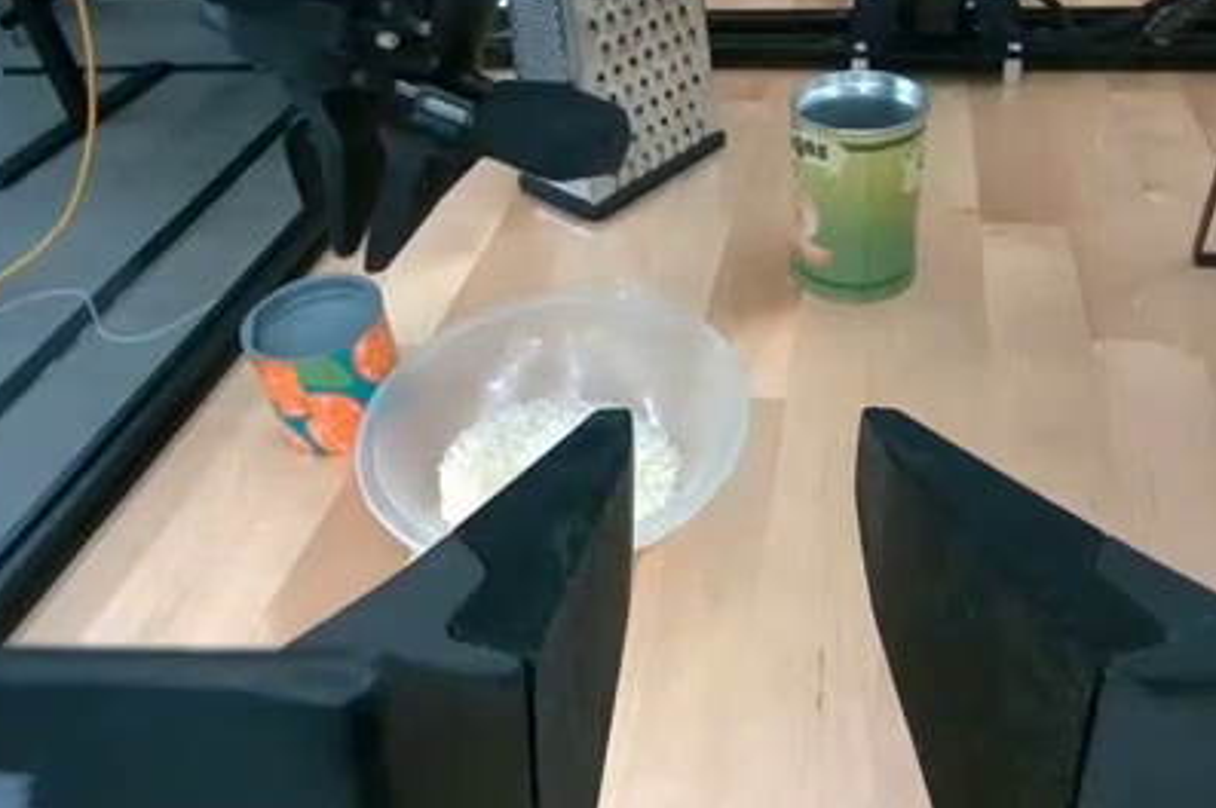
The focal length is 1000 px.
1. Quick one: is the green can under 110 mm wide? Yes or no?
yes
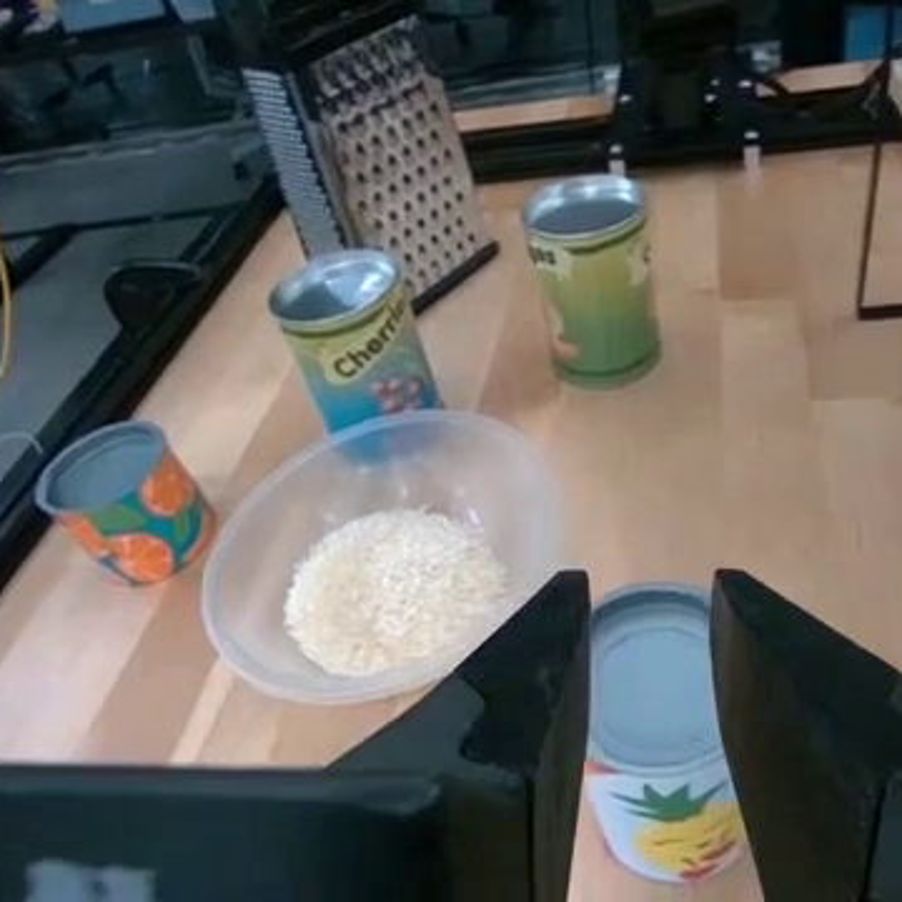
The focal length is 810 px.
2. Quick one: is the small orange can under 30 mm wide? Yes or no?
no
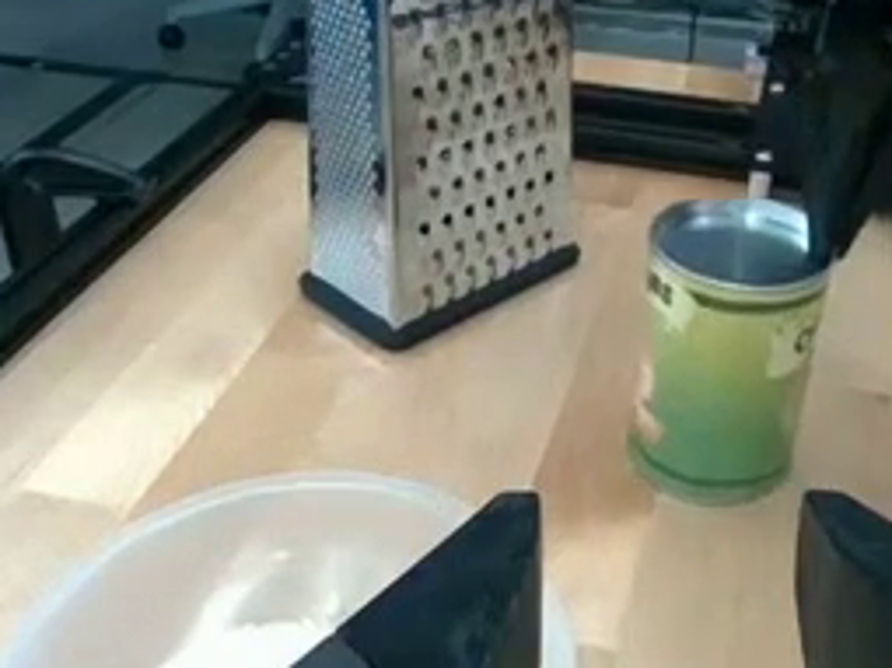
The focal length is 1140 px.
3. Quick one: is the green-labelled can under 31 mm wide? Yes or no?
no
